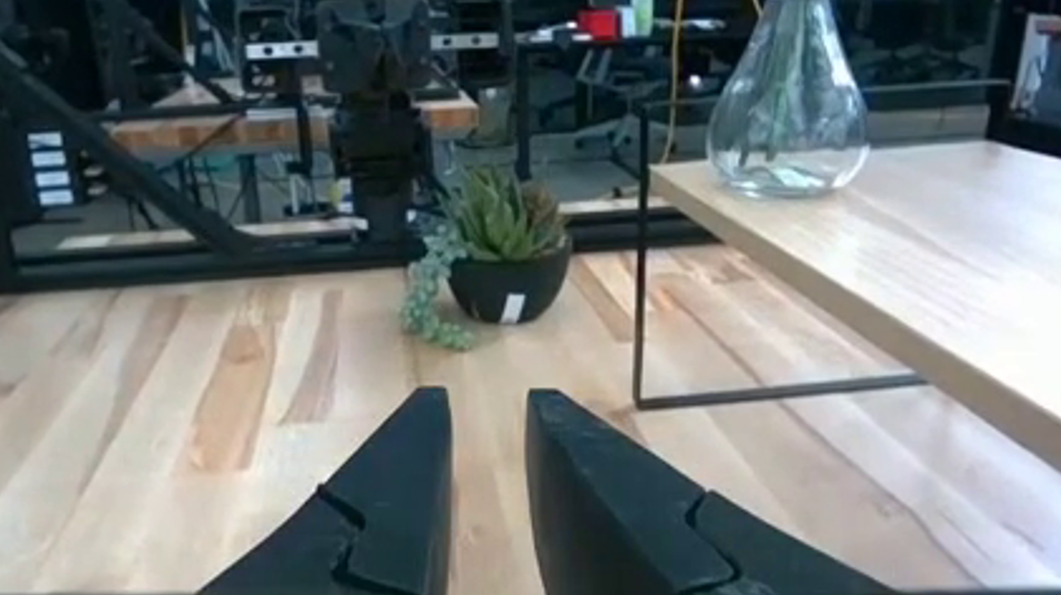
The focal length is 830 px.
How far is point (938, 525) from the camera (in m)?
0.373
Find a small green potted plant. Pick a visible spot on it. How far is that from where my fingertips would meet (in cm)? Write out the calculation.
Where the fingertips would meet: at (507, 432), depth: about 10.9 cm
Small green potted plant: at (500, 245), depth: about 57.5 cm
Forward = object depth - fingertip depth = 57.5 - 10.9 = 46.6 cm
Right of the fingertips: about 4.0 cm
Down from the fingertips: about -5.0 cm
Total distance = sqrt(forward^2 + right^2 + down^2) = sqrt(46.6^2 + 4.0^2 + (-5.0)^2) = 47.0 cm
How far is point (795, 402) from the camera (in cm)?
48.6
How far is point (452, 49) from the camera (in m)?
0.601
